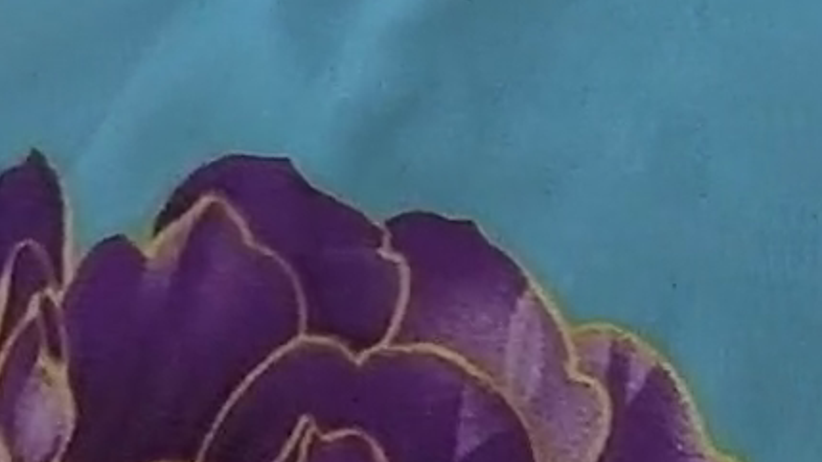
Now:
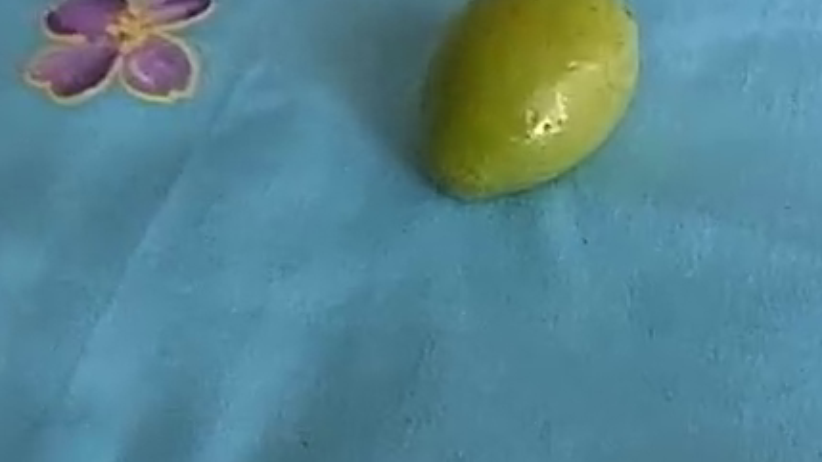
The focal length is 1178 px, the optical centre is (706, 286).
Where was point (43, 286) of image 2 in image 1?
out of view
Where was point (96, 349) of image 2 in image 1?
out of view
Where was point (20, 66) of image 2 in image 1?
out of view
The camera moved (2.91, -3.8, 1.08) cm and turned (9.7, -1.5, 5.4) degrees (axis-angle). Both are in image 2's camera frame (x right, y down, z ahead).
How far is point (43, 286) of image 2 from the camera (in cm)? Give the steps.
In image 1: out of view, so can't triangulate
Depth ≈ 18.8 cm
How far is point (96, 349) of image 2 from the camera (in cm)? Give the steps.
In image 1: out of view, so can't triangulate
Depth ≈ 18.4 cm
